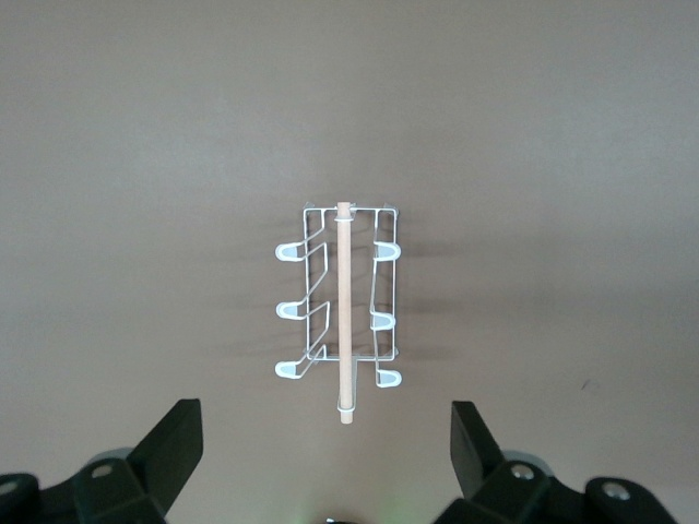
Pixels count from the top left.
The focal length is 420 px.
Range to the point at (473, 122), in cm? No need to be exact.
59cm.
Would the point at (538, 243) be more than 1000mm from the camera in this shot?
No.
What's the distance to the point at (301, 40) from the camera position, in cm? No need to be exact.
58cm.
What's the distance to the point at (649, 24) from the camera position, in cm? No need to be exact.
56cm.
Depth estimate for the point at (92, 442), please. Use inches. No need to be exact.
27in.
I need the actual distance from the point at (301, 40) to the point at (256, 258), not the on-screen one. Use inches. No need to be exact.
12in.
